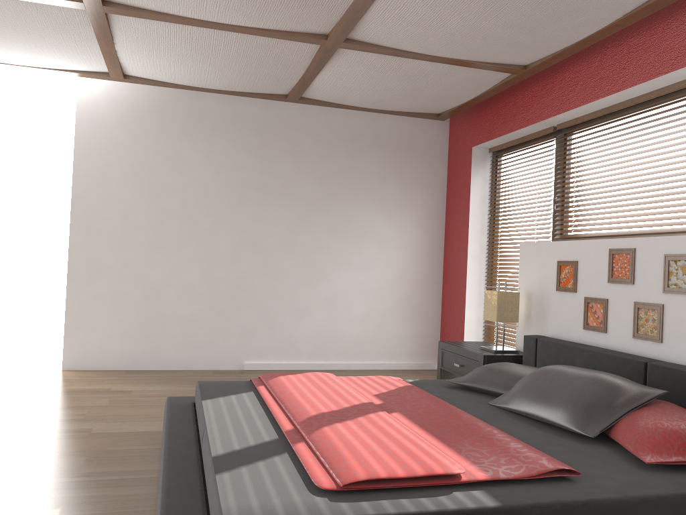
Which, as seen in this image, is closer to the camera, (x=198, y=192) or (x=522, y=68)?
(x=522, y=68)

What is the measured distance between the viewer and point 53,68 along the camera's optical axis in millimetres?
4536

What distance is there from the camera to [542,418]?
260 cm

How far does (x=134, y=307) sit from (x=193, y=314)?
488 millimetres

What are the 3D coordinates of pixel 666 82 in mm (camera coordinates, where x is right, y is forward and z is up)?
(1852, 3397, 998)

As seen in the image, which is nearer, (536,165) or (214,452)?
(214,452)

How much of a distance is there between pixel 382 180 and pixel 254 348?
1.97 m

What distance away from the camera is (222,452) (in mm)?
2040

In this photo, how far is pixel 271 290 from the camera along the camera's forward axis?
17.7 feet

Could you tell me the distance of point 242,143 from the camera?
210 inches

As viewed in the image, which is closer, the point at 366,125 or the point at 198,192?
the point at 198,192

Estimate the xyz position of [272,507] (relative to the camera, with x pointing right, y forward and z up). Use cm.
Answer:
(-19, 159, -67)

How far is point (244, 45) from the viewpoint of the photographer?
3815mm

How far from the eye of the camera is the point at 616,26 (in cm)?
329

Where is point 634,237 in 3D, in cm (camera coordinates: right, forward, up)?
(179, 364, 13)

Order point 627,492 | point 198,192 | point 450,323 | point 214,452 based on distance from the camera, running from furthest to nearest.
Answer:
point 450,323, point 198,192, point 214,452, point 627,492

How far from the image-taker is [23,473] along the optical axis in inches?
102

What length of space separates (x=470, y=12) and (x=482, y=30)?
238 mm

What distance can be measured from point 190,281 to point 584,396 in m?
3.60

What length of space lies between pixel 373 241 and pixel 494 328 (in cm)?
137

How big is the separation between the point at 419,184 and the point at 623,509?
427 centimetres

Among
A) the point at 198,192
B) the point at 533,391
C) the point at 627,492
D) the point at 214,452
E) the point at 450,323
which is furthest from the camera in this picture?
the point at 450,323

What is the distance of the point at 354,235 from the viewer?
5608mm
